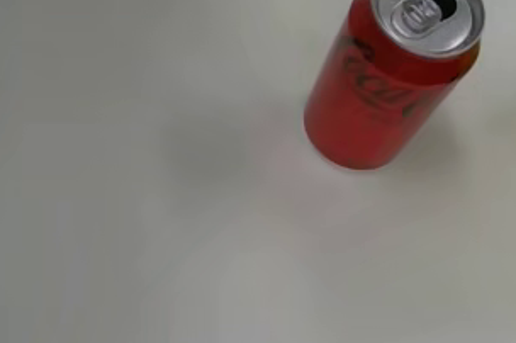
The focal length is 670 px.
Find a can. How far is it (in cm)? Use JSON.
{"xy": [389, 67], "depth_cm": 30.8}
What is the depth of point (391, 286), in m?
0.388
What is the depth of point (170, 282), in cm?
37.1
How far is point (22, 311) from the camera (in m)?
0.354
